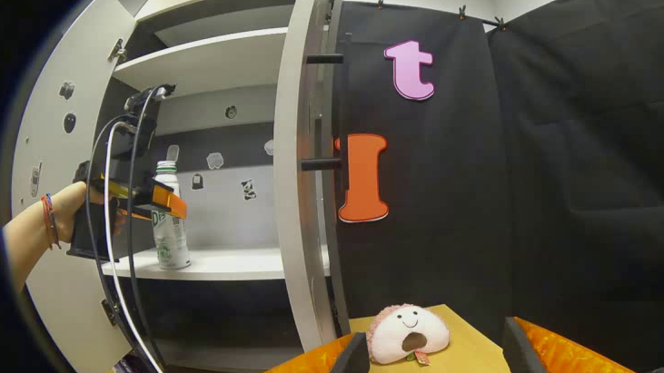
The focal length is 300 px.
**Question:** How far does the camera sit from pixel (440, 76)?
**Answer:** 1067 millimeters

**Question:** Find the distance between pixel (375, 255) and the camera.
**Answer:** 991 millimeters

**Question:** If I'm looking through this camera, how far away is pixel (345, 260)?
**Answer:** 988 millimeters

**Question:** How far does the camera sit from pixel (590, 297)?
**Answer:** 604 millimeters

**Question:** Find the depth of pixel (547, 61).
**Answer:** 795 millimeters

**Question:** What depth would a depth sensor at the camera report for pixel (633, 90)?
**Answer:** 460 millimeters

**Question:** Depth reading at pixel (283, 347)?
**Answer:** 551 millimeters

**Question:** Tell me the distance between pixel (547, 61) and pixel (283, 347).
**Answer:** 1358 millimeters

